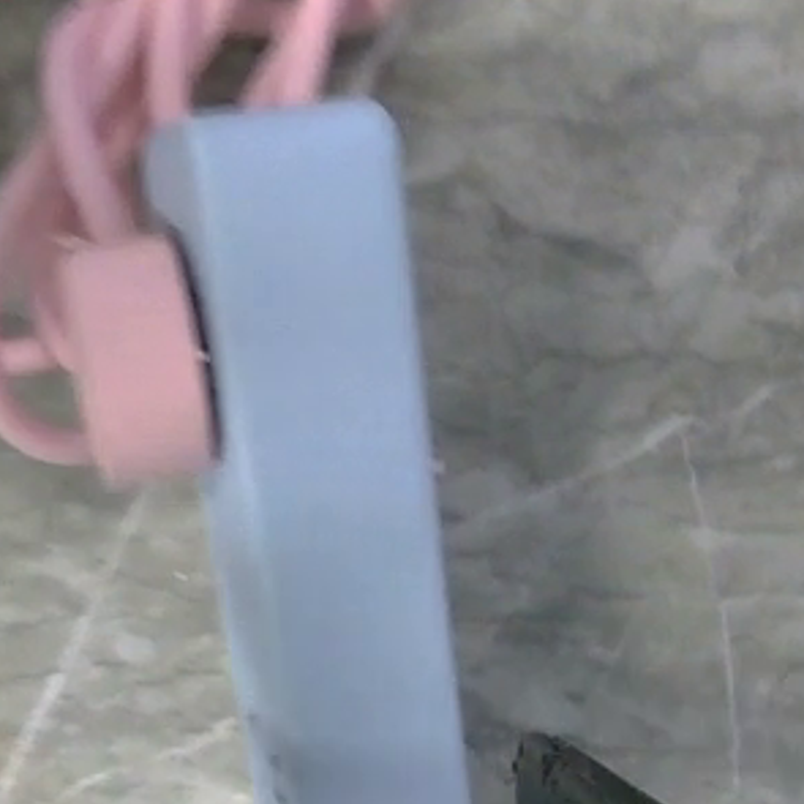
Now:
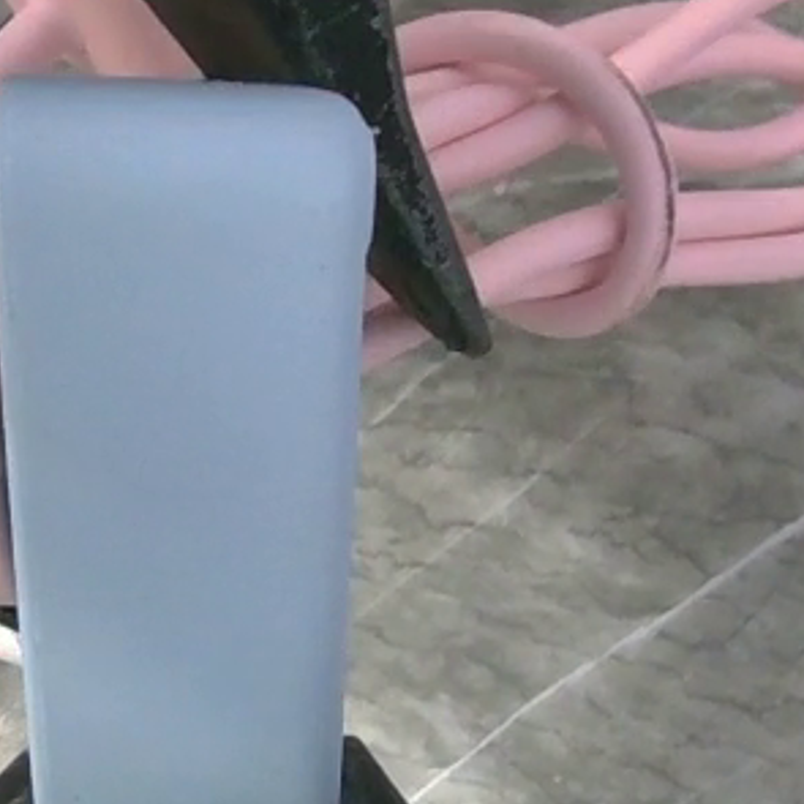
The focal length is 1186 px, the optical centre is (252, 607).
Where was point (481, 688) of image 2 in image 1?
[84, 523]
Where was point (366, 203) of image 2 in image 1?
moved
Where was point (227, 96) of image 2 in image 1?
moved
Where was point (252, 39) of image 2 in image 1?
moved
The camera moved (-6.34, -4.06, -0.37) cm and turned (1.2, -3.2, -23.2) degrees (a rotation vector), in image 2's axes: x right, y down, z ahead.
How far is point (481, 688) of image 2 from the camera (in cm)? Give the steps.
In image 1: (84, 523)
Lens distortion: small
Corrected for the turn = (84, 523) rotated by (-1.2, 3.2, 23.2) degrees = (191, 502)
Shift in x = 191 - 481 = -290 px
Pixels from centre = 191 - 252 = -61 px
Depth = (focal length * move right - pixels from centre * move ahead) / shift = (1186 * (-6.34) - (-61) * (-0.37)) / (-290) = (-7519.24 - 22.57) / (-290) = -7541.81 / (-290) = 26.0 cm
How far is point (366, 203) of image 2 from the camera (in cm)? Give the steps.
In image 1: it moved, so can't triangulate
Depth by eye ≈ 8.6 cm
